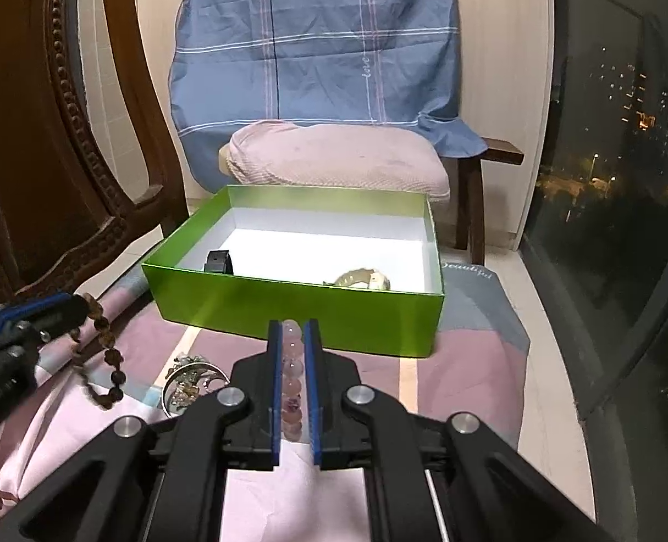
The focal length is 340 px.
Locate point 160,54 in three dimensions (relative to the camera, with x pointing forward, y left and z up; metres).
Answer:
(0.985, 0.657, 0.839)

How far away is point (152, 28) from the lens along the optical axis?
0.920 m

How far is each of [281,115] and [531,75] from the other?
85.2 centimetres

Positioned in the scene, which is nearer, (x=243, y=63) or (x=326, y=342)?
(x=326, y=342)

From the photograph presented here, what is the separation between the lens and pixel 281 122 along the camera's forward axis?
2.318 feet

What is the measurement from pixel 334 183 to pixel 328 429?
0.407 m

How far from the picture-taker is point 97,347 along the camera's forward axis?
0.269 m

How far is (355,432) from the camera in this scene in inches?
2.93

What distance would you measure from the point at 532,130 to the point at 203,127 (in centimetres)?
108.8

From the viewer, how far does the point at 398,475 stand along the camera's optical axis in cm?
5.7

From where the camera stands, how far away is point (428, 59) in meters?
0.845

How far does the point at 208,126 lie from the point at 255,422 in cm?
100.9

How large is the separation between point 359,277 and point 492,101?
0.944m

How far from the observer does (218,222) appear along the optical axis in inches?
16.87

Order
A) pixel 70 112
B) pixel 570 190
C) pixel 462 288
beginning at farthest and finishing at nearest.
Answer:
1. pixel 570 190
2. pixel 462 288
3. pixel 70 112

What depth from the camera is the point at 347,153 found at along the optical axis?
535 millimetres

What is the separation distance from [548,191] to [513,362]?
3.332 feet

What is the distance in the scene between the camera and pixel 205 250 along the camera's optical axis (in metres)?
0.404

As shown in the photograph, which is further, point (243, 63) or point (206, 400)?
point (243, 63)

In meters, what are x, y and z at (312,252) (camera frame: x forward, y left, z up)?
(0.427, 0.028, 0.024)

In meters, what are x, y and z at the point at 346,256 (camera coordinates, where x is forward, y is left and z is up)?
(0.417, -0.015, 0.018)

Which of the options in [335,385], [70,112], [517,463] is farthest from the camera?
[70,112]

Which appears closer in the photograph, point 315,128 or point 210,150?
point 315,128
